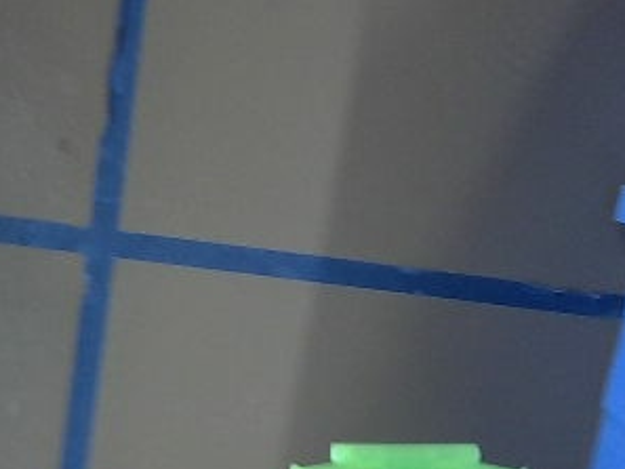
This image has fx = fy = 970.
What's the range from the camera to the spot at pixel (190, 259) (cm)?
35.3 cm or so.
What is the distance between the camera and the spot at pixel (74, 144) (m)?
That's 0.343 m.
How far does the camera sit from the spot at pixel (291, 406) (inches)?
That's 14.4 in.
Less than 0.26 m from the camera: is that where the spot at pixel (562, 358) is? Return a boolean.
false
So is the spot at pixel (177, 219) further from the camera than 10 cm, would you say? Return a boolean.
true
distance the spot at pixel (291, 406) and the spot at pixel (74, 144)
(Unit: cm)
They're about 12.4 cm apart.
